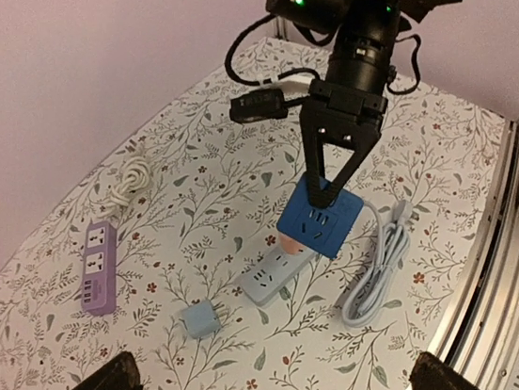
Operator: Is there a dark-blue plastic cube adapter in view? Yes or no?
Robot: Yes.
